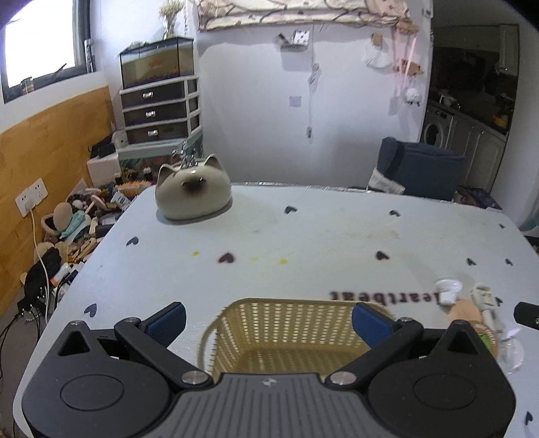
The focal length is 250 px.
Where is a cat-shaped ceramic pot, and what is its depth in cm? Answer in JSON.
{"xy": [199, 190], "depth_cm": 51.6}
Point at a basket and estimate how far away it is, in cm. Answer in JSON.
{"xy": [262, 335], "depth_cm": 31.1}
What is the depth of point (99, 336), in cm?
8.0
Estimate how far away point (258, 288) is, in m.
0.405
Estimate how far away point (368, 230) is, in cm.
51.7
